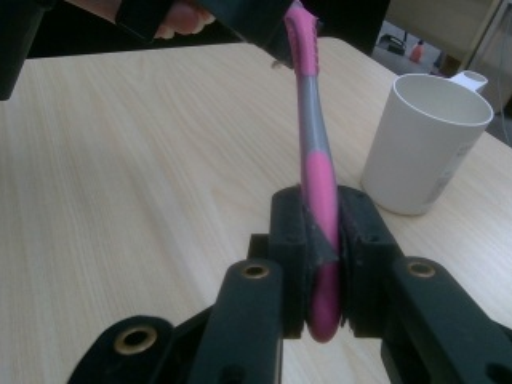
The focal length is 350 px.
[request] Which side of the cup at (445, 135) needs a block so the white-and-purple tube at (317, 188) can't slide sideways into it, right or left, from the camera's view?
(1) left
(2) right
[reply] 1
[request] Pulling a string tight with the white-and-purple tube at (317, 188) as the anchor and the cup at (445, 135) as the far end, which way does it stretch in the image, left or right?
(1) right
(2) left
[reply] 1
